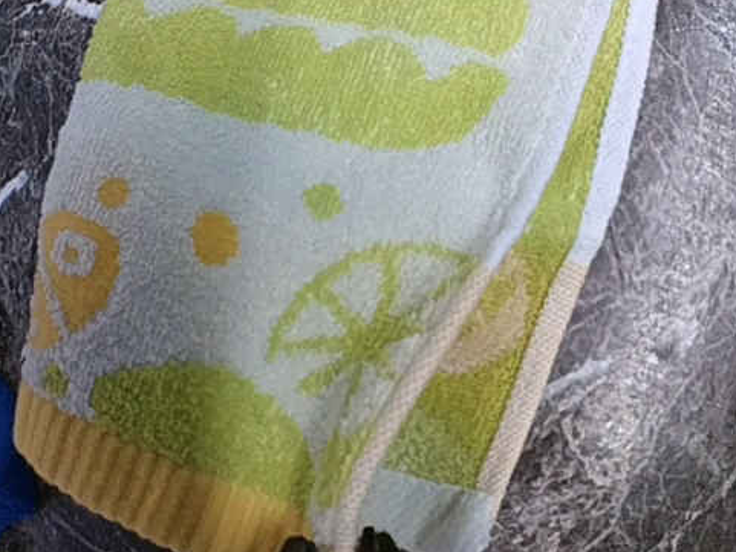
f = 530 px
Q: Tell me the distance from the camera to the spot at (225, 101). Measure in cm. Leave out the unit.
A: 11.0
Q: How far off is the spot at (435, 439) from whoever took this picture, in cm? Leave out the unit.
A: 10.8
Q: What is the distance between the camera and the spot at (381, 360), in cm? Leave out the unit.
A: 10.8
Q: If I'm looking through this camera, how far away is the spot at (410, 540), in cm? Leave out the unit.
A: 10.9
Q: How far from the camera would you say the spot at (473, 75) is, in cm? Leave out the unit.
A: 10.3
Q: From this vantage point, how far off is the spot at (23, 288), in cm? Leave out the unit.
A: 13.5
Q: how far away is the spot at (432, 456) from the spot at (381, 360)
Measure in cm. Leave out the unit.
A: 2.4
